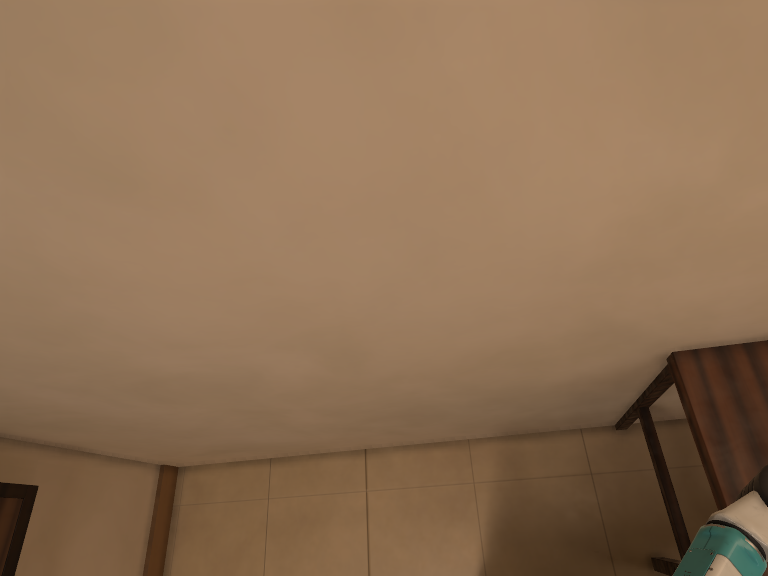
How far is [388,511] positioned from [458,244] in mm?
1442

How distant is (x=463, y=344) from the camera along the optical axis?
0.86 m

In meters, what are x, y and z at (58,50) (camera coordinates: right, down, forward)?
(-0.222, -0.162, 0.322)

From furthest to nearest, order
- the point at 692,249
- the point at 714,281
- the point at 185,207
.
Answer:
1. the point at 714,281
2. the point at 692,249
3. the point at 185,207

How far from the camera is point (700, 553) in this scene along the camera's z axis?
61.6 cm

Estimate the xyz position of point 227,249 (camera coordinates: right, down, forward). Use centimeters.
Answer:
(-18.2, -4.5, 54.9)

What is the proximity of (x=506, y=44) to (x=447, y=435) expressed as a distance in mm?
1507

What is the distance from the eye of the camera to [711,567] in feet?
1.93

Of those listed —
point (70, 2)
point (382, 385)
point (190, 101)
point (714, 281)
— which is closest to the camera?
point (70, 2)

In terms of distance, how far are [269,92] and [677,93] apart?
0.33 meters

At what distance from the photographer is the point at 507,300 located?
2.323ft

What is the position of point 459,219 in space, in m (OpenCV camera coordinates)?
(0.083, -0.075, 0.519)

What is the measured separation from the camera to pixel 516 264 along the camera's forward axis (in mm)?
613

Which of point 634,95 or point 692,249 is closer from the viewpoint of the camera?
point 634,95

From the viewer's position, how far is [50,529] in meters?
1.44

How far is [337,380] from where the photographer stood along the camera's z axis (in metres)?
1.02

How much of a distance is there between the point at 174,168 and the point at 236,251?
0.14 m

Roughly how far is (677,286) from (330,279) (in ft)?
1.67

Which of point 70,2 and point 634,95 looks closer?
point 70,2

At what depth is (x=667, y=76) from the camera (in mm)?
365

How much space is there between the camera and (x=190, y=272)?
1.938 ft

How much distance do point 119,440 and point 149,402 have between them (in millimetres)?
499

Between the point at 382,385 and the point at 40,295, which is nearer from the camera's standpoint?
the point at 40,295
